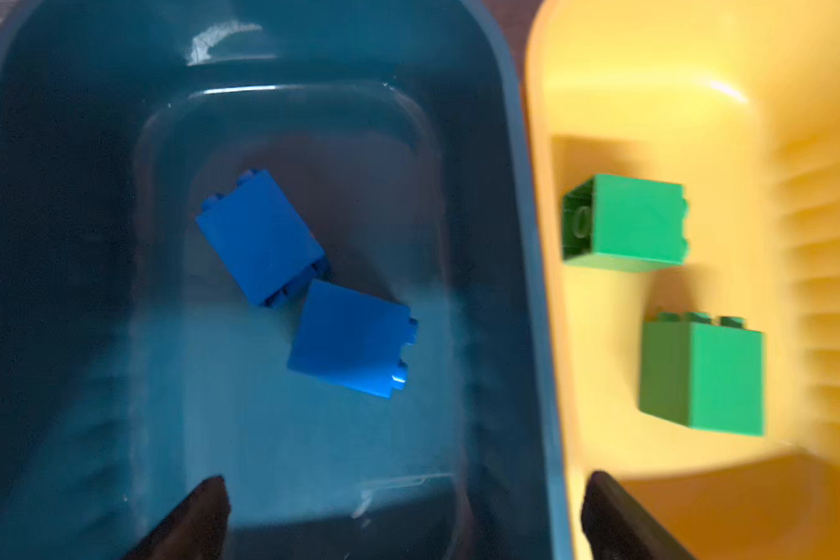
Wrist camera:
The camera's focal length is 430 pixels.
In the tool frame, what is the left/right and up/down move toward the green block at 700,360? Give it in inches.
Shift 4.6in to the right and 0.8in down.
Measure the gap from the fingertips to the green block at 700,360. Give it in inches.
About 5.5in from the green block at 700,360.
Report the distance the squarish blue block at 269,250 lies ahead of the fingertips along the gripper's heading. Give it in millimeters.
Around 80mm to go.
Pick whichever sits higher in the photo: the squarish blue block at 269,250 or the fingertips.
In the photo, the squarish blue block at 269,250 appears higher than the fingertips.
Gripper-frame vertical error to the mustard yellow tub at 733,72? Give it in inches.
It's 2.7in up.
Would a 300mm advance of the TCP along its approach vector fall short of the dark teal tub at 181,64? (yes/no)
No
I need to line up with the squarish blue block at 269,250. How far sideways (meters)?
0.048m to the left, approximately.
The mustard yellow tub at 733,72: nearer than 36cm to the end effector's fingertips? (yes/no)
Yes
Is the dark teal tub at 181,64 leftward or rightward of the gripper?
Left, that's it.
